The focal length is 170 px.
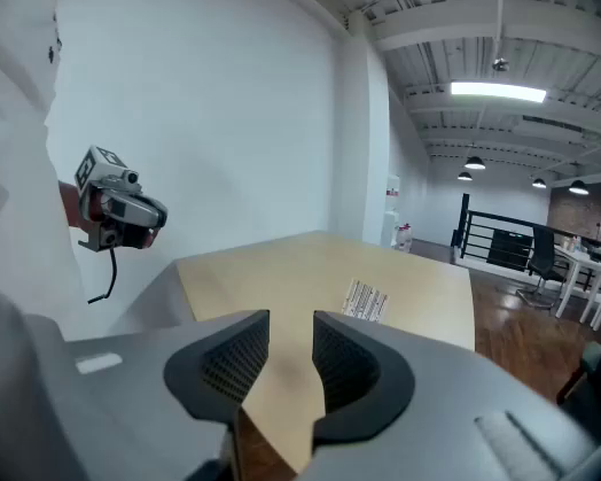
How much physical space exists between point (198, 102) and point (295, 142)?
0.624 m

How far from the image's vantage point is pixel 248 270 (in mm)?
664

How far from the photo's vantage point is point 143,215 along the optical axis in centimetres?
18.9

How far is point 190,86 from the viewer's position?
0.522 m

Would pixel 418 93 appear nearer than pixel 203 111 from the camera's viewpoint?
No

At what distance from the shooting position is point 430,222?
4.591 m

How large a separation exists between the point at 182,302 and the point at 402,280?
3.345ft

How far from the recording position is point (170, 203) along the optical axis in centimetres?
62.9

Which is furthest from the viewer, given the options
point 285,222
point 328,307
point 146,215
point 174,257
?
point 285,222

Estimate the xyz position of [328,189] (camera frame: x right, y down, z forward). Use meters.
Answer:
(0.235, -0.414, 1.382)

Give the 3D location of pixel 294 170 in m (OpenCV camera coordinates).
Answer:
(-0.039, -0.459, 1.078)

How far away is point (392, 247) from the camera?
222.3 cm

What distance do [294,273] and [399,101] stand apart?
3.482 metres

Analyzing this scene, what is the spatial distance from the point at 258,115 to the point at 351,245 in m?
0.932

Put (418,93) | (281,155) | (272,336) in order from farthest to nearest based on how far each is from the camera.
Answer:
(418,93)
(281,155)
(272,336)

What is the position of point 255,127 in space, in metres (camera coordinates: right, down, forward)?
(-0.242, -0.610, 0.810)

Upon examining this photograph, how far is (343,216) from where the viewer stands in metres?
1.543

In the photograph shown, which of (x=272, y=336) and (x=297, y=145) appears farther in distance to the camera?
(x=297, y=145)

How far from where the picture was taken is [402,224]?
351.7cm

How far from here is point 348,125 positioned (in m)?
1.306

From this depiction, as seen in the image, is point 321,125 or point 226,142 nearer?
point 226,142

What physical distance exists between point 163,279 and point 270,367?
2.299ft

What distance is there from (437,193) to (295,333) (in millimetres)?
5899
